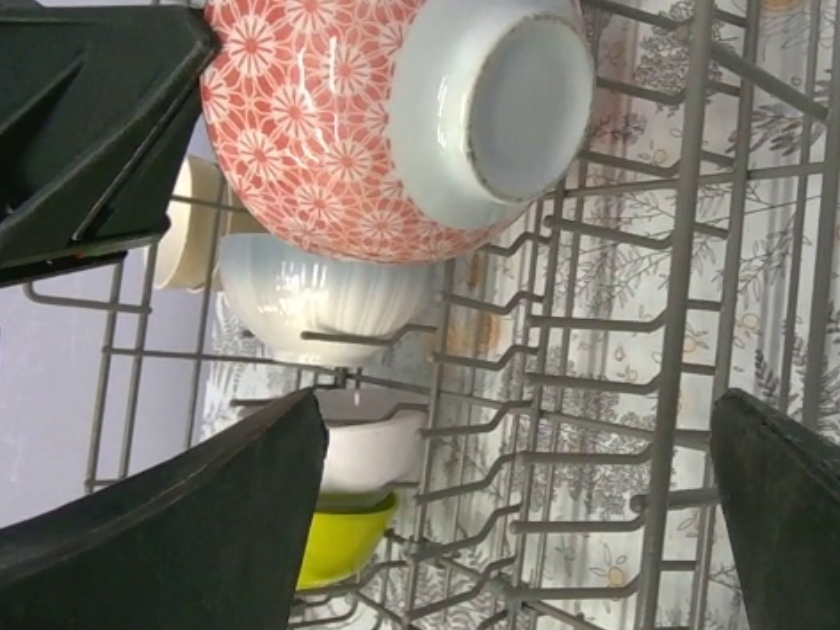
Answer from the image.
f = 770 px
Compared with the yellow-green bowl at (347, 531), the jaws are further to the right in the image.
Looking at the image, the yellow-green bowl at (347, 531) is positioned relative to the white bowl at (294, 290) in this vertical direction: down.
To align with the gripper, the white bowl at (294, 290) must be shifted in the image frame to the right.
